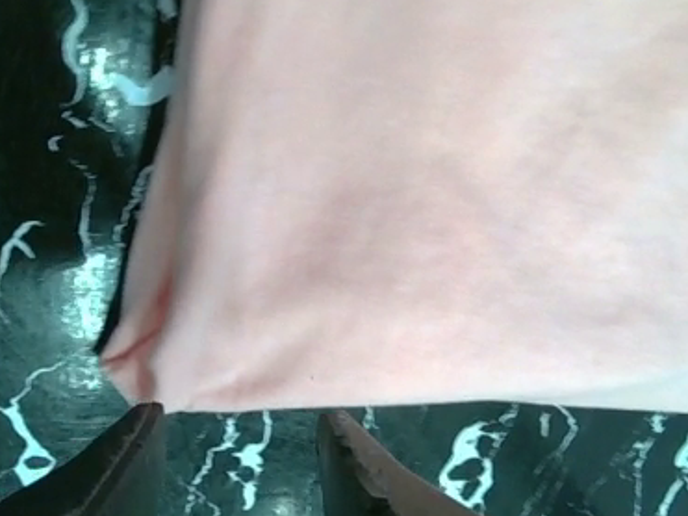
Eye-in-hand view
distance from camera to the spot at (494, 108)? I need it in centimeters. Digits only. 19.2
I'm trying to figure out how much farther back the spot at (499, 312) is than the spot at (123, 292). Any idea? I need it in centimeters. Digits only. 2.9
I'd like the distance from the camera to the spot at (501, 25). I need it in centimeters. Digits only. 18.5
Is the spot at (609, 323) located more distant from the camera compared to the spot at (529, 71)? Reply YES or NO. YES.
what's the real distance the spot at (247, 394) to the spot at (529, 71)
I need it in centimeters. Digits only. 10.9
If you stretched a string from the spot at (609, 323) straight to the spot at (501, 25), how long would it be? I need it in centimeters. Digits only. 10.2
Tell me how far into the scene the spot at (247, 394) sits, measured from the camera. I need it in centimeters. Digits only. 18.9
